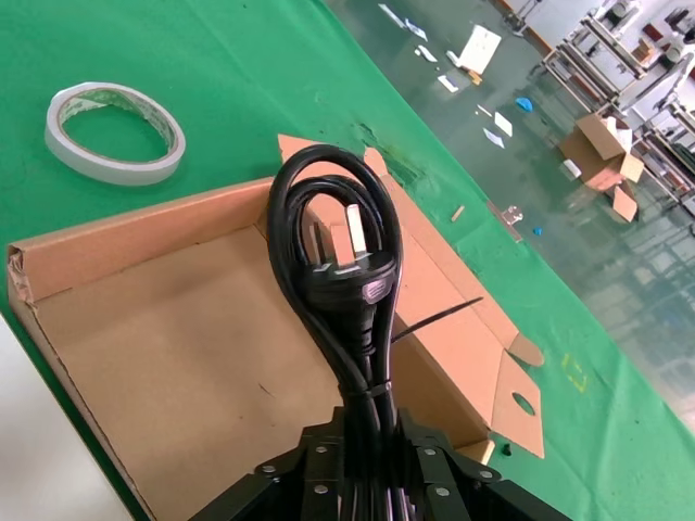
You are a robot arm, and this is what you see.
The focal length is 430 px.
Q1. need distance the surface at (264,51) to the surface at (47,395)
Report lengths in centimetres. Leave out the unit.
A1. 45.1

Q2. need distance the surface at (415,174) to the surface at (58,321)
Report lengths in centimetres. Leave out the unit.
A2. 43.4

Q3. need distance the surface at (152,460) to the surface at (680,287)
Report lengths in centimetres. Leave out the unit.
A3. 511.6

Q4. The surface at (47,395) — depth? Report lengths in centimetres. Leave out the unit.
A4. 20.5

Q5. what's the gap in depth from the surface at (58,321) to the surface at (264,51)
Report lengths in centimetres. Leave out the unit.
A5. 29.0

Q6. Say which is nearer to the lens: the surface at (643,20) or the surface at (680,287).
A6. surface at (680,287)

Q7. So how far away from us is the surface at (152,460) in this picture? Report lengths in centimetres. Leave out the unit.
A7. 21.6

